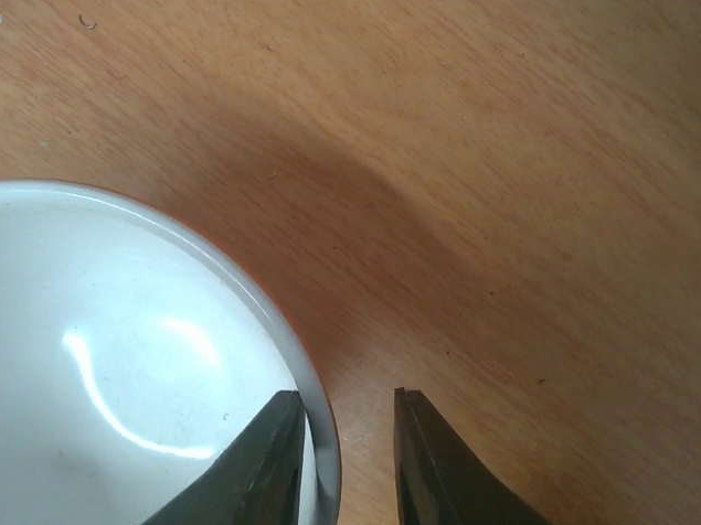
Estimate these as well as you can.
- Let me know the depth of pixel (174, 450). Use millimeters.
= 134
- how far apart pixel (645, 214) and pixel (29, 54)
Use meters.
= 0.19
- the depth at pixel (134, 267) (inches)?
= 5
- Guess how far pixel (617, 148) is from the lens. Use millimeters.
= 125
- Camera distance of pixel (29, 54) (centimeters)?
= 13
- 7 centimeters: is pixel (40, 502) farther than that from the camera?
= yes
